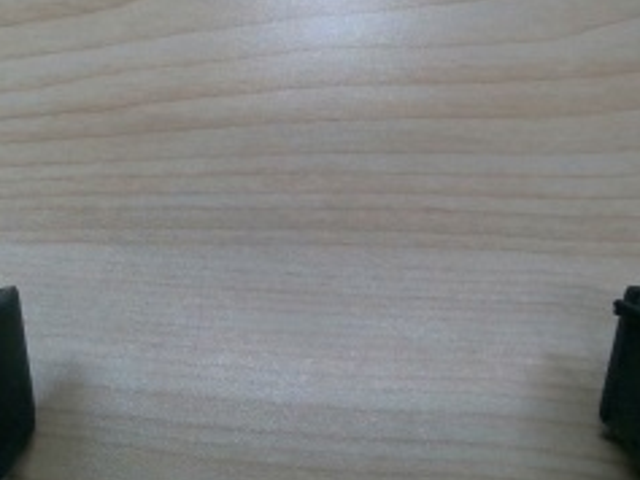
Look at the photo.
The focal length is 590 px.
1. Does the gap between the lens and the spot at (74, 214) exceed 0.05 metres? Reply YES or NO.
YES.
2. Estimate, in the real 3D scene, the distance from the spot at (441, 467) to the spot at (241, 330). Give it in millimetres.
40 millimetres.
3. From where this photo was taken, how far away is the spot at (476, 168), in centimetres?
12 centimetres.
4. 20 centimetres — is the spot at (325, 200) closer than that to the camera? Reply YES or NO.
YES.
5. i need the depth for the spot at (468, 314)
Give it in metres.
0.11 metres.
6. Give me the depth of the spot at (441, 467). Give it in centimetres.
9 centimetres.
